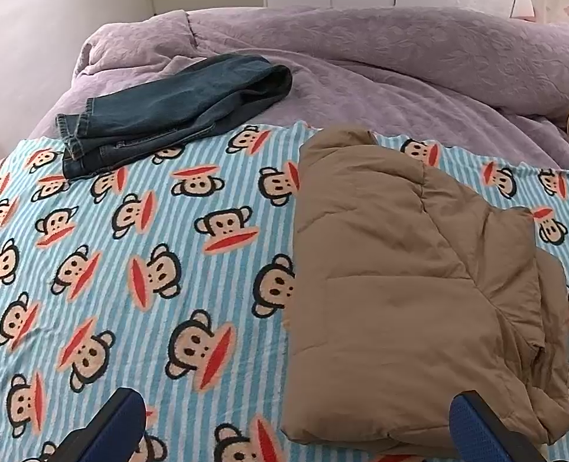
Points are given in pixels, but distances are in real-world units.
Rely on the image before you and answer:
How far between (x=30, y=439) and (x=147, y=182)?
383 mm

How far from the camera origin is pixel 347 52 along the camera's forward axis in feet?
2.457

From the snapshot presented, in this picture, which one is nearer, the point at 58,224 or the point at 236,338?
the point at 236,338

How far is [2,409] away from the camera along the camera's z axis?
0.968 ft

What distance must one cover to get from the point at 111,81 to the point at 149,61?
0.344 ft

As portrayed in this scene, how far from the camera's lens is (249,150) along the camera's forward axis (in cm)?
55.7

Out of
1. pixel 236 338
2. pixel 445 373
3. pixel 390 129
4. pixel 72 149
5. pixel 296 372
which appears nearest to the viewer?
pixel 445 373

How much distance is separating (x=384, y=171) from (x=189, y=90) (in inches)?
17.88

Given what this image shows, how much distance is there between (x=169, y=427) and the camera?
295 mm

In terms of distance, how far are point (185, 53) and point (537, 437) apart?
0.977 m

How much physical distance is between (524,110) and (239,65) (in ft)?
2.047

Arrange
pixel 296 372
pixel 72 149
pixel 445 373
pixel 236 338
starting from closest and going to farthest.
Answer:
pixel 445 373
pixel 296 372
pixel 236 338
pixel 72 149

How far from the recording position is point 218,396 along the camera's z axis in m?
0.319

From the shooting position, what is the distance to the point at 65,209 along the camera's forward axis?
1.609 feet

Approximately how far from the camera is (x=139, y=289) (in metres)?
0.396

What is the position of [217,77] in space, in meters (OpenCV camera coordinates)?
(-0.130, -0.304, 0.662)

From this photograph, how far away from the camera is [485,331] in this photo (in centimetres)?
24.7

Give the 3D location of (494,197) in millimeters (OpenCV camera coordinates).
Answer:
(328, -64, 505)

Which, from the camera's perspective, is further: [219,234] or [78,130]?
[78,130]

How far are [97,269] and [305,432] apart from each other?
0.325 metres

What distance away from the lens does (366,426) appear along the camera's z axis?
218 millimetres

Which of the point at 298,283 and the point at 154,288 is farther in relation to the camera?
the point at 154,288

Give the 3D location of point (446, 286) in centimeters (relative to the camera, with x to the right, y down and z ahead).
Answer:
(13.4, 4.3, 27.5)
